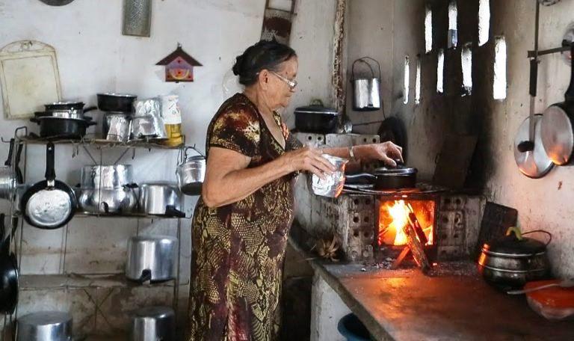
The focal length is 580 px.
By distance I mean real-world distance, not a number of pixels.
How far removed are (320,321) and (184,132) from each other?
1.80 meters

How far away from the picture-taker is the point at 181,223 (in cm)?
418

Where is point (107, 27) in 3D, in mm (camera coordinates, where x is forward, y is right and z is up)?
(3992, -1234, 982)

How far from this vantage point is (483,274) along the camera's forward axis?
242 cm

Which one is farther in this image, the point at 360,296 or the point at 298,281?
the point at 298,281

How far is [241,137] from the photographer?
2.17m

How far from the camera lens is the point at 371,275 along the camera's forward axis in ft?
8.74

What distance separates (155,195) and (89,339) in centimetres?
115

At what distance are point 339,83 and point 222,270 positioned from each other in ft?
7.43

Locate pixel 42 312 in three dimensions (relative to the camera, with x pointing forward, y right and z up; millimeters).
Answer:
(3865, -1626, -941)

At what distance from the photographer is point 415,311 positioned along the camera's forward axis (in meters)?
2.11

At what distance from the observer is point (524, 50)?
8.69 ft

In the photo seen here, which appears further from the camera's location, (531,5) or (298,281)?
(298,281)

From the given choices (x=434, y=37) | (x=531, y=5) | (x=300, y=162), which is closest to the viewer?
(x=300, y=162)

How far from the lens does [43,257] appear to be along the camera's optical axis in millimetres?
4051

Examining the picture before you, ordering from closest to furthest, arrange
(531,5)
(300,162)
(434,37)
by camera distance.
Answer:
(300,162) → (531,5) → (434,37)

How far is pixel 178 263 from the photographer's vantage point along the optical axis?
3.95 meters

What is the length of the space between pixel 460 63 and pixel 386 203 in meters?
0.89

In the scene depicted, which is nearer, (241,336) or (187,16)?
(241,336)

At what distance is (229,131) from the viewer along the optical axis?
7.09 ft

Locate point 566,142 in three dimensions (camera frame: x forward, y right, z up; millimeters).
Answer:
(2182, 1050, 105)

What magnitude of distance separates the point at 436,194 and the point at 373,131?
5.06 feet

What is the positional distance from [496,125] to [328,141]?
3.94 feet
